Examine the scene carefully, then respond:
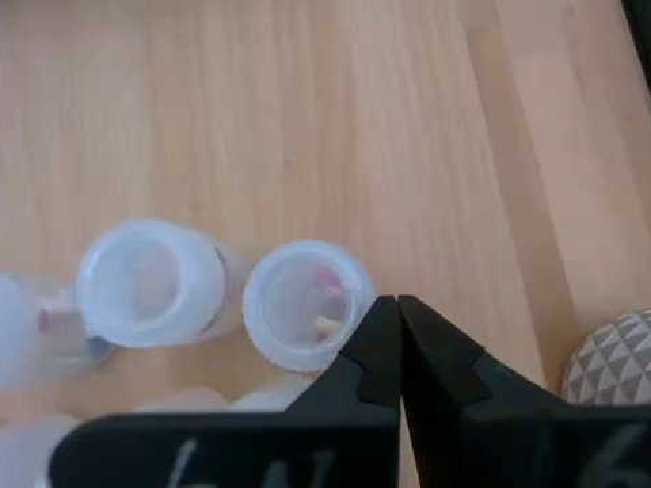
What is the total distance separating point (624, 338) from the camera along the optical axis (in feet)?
0.790

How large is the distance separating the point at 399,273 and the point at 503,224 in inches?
1.69

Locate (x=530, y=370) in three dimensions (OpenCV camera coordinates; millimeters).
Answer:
(74, 45, 153)

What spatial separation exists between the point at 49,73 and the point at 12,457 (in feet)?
0.461

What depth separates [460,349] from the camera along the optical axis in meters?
0.075

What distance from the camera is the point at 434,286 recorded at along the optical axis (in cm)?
15.8

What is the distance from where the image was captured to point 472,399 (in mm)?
60

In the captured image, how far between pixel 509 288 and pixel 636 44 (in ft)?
0.946

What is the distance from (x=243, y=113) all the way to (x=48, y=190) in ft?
0.264

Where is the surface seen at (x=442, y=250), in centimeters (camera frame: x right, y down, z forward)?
(4.3, 0.2, 16.0)

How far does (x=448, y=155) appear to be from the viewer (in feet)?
0.540

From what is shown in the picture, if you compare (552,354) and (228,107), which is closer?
(228,107)

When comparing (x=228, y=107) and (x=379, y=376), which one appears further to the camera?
(x=228, y=107)

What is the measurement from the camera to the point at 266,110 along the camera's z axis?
0.174 meters

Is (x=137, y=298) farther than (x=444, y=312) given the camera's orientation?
No

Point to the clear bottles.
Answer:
(309, 304)

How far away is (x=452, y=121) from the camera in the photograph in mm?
166

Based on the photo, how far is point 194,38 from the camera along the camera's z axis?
181 mm
